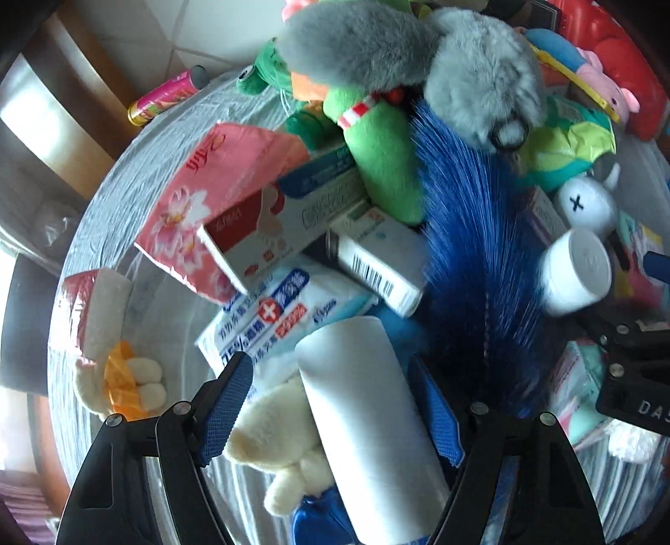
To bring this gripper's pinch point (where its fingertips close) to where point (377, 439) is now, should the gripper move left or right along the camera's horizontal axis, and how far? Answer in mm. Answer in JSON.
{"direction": "right", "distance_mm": 17}

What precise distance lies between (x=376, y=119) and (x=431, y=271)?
0.082m

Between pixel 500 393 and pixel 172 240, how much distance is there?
0.626 ft

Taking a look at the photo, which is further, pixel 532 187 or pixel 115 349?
pixel 115 349

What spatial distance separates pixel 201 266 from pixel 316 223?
0.222 ft

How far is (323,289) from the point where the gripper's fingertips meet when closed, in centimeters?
3.4

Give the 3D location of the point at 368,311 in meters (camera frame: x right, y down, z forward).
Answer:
(0.021, 0.014, 0.143)

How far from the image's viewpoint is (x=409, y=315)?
0.132 m

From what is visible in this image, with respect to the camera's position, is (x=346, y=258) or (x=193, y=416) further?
(x=346, y=258)

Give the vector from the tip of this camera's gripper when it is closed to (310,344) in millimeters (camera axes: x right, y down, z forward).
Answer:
(-8, -11, -25)

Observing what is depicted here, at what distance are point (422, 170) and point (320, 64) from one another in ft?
0.242

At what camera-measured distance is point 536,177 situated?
11.0cm

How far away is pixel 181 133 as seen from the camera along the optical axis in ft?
0.982

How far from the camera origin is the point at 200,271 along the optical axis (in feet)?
0.427

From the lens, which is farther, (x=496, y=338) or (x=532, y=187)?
(x=532, y=187)

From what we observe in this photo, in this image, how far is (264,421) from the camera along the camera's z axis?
0.321 feet

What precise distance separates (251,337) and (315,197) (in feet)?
0.279

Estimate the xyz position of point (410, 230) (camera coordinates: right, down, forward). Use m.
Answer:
(0.043, -0.030, 0.131)

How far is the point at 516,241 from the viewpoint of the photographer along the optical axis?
93mm

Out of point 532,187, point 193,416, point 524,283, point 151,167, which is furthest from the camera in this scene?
point 151,167

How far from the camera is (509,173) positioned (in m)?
0.103

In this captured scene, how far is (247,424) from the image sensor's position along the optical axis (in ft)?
0.316

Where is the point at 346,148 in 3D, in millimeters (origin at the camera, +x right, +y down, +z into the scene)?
(10, -82, 138)

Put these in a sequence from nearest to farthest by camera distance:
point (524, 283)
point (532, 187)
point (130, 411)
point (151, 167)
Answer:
point (524, 283) < point (532, 187) < point (130, 411) < point (151, 167)

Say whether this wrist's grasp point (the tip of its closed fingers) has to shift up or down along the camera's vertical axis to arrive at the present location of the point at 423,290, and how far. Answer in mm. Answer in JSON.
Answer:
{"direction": "up", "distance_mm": 33}

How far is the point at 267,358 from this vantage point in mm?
136

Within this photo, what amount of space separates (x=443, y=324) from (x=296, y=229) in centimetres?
8.4
